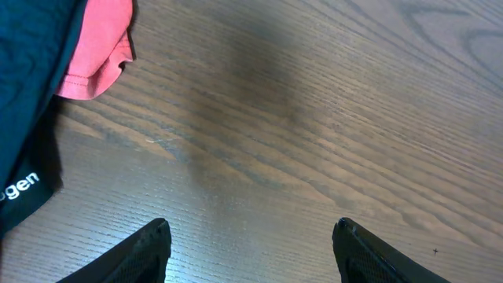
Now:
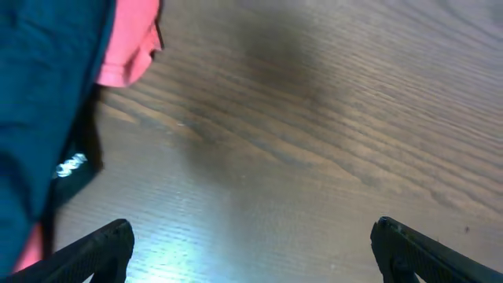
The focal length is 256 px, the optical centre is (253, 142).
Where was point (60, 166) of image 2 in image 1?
[10, 187]
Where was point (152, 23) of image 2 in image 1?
[124, 32]
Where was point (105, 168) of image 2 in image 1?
[64, 187]
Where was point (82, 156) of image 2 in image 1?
[34, 175]
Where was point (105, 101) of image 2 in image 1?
[67, 114]
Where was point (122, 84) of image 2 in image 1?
[86, 97]
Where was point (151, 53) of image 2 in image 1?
[121, 64]
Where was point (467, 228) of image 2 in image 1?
[435, 250]
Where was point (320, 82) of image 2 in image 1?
[298, 102]
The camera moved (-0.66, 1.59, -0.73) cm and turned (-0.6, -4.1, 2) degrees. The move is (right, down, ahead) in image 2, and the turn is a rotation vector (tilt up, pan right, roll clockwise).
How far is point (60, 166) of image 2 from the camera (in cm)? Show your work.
Same point in image 1: (10, 187)
Lens distortion: small
Corrected for the turn = (10, 187) rotated by (0.6, 4.1, -2) degrees = (45, 189)
Disparity in y = 189 − 166 = 23 px
Pixels from centre = 189 − 142 = 47 px
Depth = (focal length × move down − pixels from centre × move ahead) ÷ disparity = (256 × 1.59 − 47 × (-0.73)) ÷ 23 = (407.04 − (-34.31)) ÷ 23 = 441.35 ÷ 23 = 19.2 cm
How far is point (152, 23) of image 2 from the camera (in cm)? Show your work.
Same point in image 1: (124, 32)
Lens distortion: small
Corrected for the turn = (124, 32) rotated by (0.6, 4.1, -2) degrees = (142, 37)
Disparity in y = 37 − 23 = 14 px
Pixels from centre = 37 − 142 = -105 px
Depth = (focal length × move down − pixels from centre × move ahead) ÷ disparity = (256 × 1.59 − (-105) × (-0.73)) ÷ 14 = (407.04 − 76.65) ÷ 14 = 330.39 ÷ 14 = 23.6 cm
